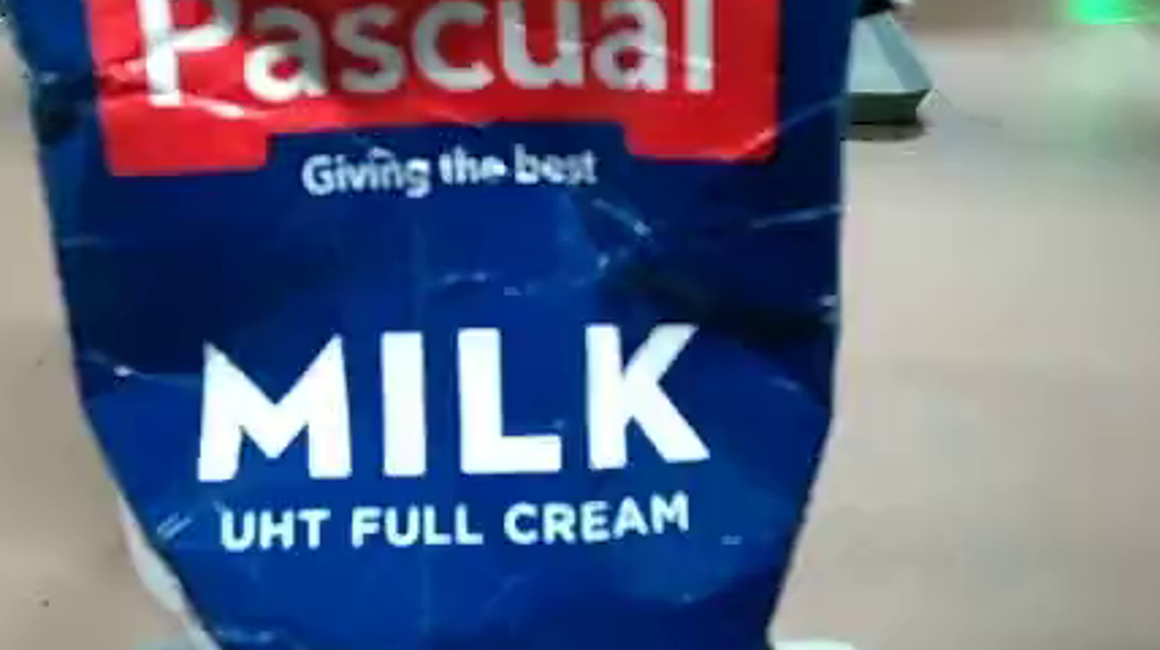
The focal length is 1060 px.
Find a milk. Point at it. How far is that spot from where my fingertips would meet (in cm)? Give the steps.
Where the fingertips would meet: pixel (518, 575), depth ≈ 15.6 cm
Milk: pixel (459, 245), depth ≈ 7.7 cm
Ahead = object depth - fingertip depth = 7.7 - 15.6 = -7.9 cm
Right of the fingertips ≈ 0.0 cm
Down from the fingertips ≈ -5.0 cm
Total distance = sqrt(ahead^2 + right^2 + down^2) = sqrt((-7.9)^2 + 0.0^2 + (-5.0)^2) = 9.3 cm
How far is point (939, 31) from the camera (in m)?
0.778
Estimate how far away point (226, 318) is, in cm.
7.7
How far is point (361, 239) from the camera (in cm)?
7.7
